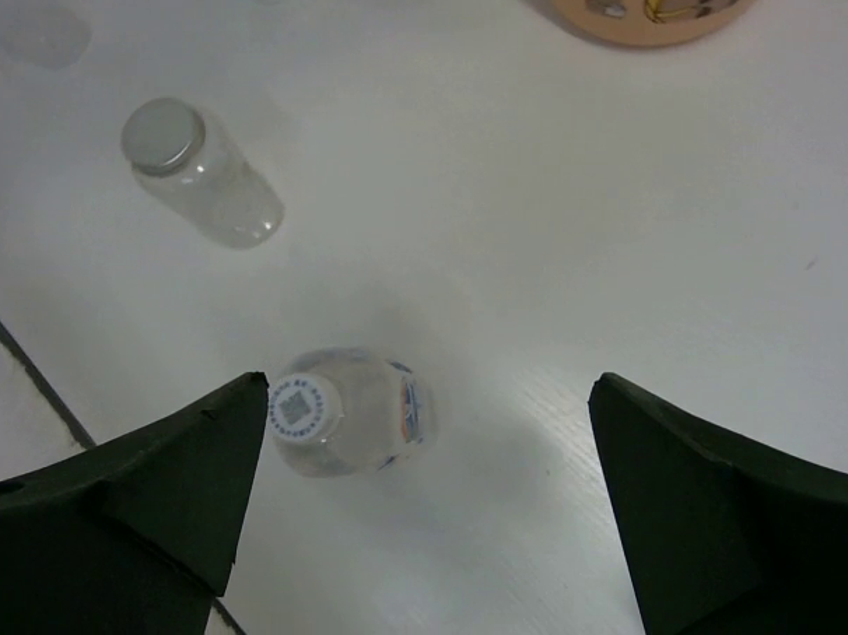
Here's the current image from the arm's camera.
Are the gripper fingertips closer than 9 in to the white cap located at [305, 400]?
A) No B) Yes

B

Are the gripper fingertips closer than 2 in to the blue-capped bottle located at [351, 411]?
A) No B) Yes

A

